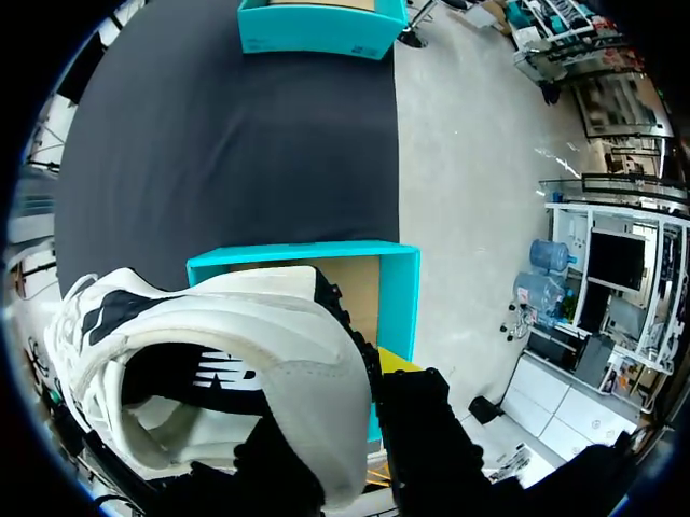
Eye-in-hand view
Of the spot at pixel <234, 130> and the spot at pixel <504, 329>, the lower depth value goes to the spot at pixel <234, 130>.
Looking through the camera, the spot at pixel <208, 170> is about 30.6 cm away.
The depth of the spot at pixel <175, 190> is 29.1 cm.
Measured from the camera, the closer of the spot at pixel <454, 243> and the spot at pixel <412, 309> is the spot at pixel <412, 309>.
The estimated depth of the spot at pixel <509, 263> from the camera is 162.2 cm.
